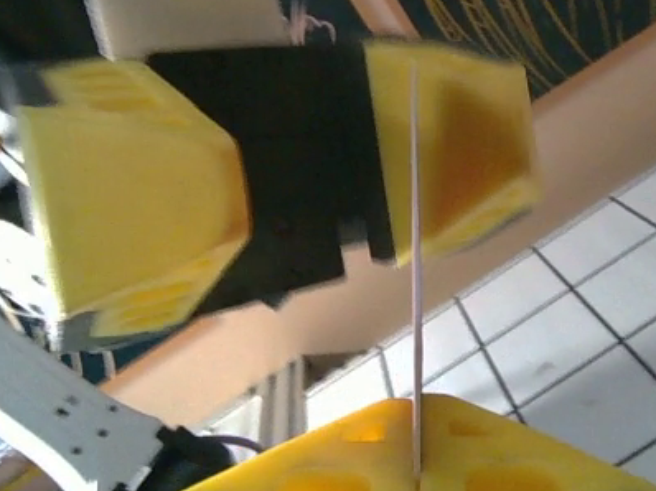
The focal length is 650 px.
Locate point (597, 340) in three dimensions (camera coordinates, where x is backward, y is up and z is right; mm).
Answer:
(-516, -78, 219)

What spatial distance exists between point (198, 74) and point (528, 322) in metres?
0.495

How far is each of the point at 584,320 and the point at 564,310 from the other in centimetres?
3.0

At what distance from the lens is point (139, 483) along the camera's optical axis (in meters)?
0.459

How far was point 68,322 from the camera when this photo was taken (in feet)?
0.349

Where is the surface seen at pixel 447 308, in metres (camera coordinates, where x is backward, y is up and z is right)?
(-0.702, -0.068, 0.130)

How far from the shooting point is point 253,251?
0.175m

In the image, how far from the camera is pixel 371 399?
2.144 feet

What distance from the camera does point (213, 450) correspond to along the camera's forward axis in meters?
0.502

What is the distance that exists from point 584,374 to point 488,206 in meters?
0.416

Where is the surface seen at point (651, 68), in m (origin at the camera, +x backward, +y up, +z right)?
(-0.712, 0.207, 0.379)

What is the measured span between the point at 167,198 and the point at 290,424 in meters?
0.643

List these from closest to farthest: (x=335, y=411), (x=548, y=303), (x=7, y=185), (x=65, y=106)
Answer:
(x=65, y=106), (x=7, y=185), (x=548, y=303), (x=335, y=411)

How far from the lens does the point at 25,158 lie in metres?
0.103

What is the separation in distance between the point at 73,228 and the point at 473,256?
2.257ft

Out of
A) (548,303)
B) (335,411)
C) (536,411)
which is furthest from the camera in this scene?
(335,411)

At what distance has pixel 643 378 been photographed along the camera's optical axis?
1.499 ft

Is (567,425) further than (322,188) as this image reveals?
Yes

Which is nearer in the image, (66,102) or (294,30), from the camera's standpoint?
(66,102)

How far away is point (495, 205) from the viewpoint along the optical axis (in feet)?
0.430

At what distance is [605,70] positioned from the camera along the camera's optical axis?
71.2 centimetres

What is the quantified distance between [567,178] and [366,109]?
64.4cm

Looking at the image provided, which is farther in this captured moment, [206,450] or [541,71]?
[541,71]
